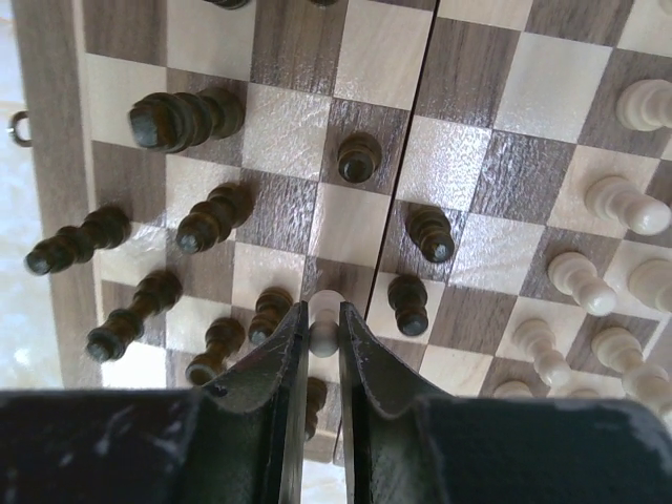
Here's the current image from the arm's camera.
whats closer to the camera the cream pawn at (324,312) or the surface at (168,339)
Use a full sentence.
Looking at the cream pawn at (324,312) and the surface at (168,339), what sits nearer the lens is the cream pawn at (324,312).
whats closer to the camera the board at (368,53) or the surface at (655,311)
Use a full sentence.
Looking at the board at (368,53) and the surface at (655,311), what sits nearer the lens is the board at (368,53).
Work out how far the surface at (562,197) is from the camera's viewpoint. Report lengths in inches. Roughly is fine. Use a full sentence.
The distance from the camera to the surface at (562,197) is 6 inches.
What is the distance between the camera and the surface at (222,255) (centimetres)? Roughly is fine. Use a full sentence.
The distance between the lens and the surface at (222,255) is 17 centimetres.
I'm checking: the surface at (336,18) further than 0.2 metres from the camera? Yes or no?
No
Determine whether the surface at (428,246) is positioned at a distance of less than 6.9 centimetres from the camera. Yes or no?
No
